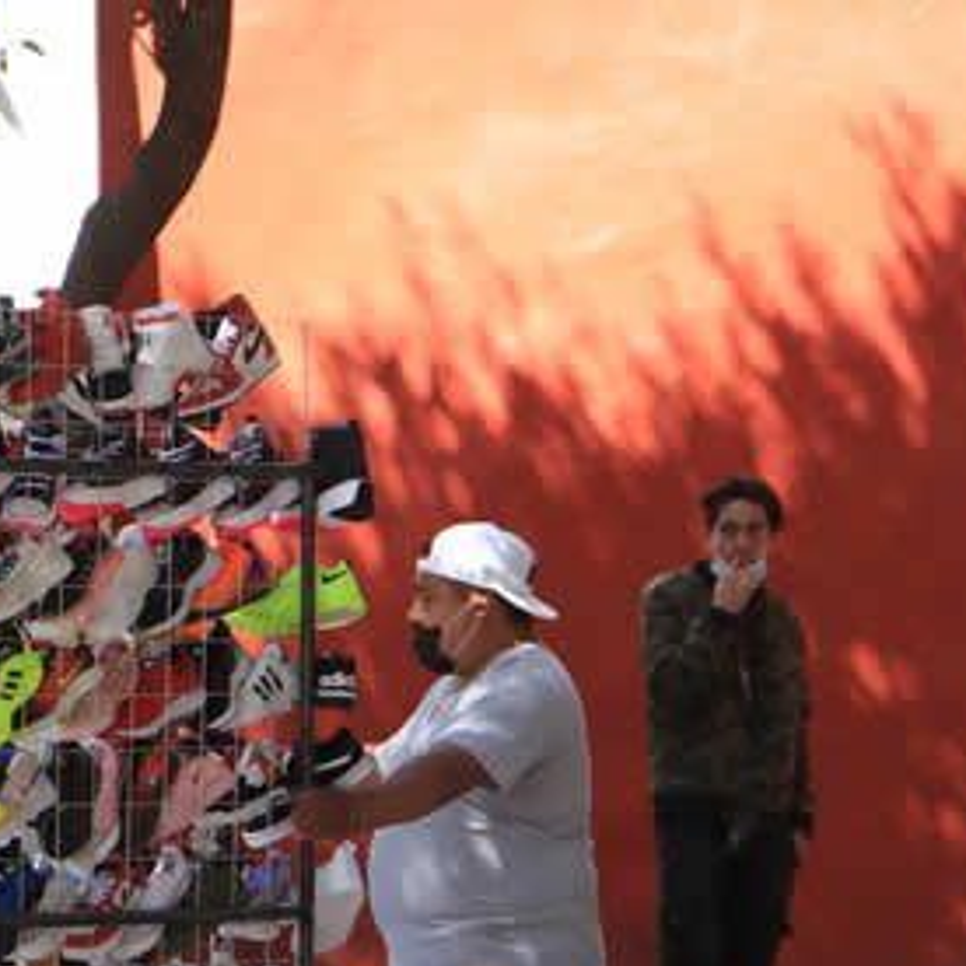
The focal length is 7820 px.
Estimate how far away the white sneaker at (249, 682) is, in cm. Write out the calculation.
Edges: (214, 695), (298, 695)
Actual span across the view ≈ 16.7 cm
Span in the image = 298 − 214 = 84 px
Distance = focal length × actual span / span in the image = 7820 × 16.7 / 84 = 1554.7 cm
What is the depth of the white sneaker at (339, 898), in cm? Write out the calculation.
Edges: (339, 845), (339, 949)
Actual span across the view ≈ 21.9 cm
Span in the image = 949 − 845 = 104 px
Distance = focal length × actual span / span in the image = 7820 × 21.9 / 104 = 1646.7 cm
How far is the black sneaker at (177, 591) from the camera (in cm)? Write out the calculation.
Edges: (204, 533), (135, 635)
Actual span across the view ≈ 24.3 cm
Span in the image = √((204 − 135)² + (635 − 533)²) = 123 px
Distance = focal length × actual span / span in the image = 7820 × 24.3 / 123 = 1544.9 cm
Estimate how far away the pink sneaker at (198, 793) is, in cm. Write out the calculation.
Edges: (225, 758), (153, 841)
Actual span across the view ≈ 21.9 cm
Span in the image = √((225 − 153)² + (841 − 758)²) = 110 px
Distance = focal length × actual span / span in the image = 7820 × 21.9 / 110 = 1556.9 cm
